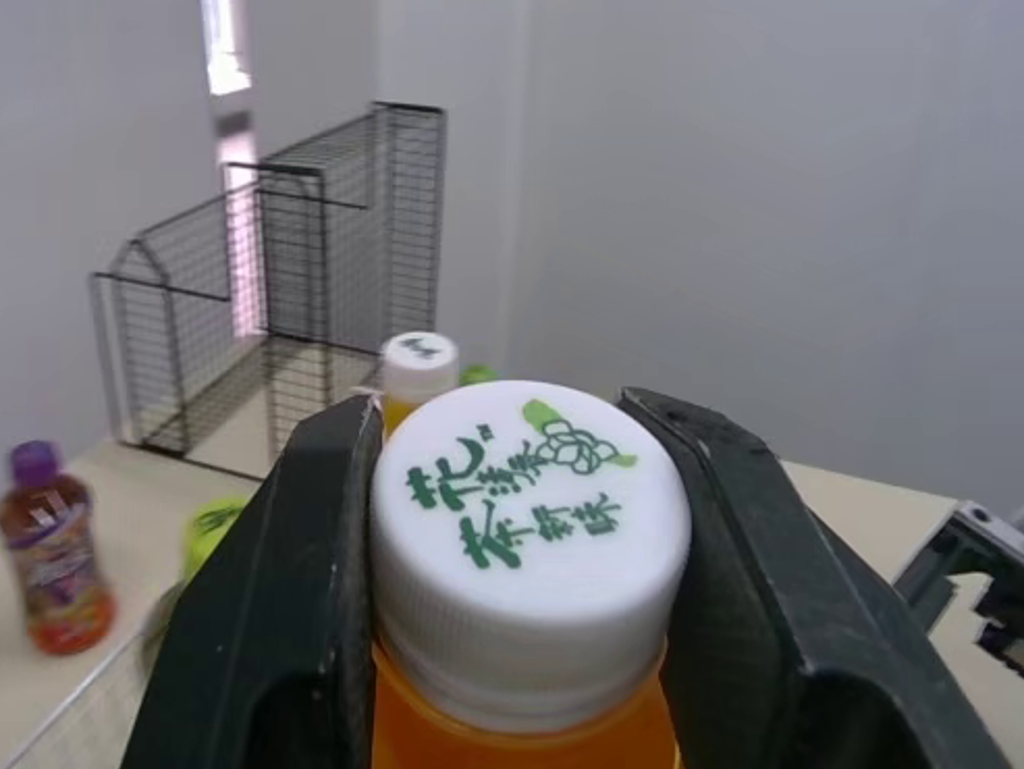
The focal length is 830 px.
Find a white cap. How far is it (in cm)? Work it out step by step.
Position in the image: (530, 512)
Opposite edges: (530, 383), (530, 732)
Size in pixels = 732 − 383 = 349 px
True size ≈ 3.4 cm
Depth = focal length × true size ÷ size in pixels = 830 × 3.4 ÷ 349 = 8.1 cm
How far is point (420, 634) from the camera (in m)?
0.07
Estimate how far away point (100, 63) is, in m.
0.79
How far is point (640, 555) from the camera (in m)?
0.07
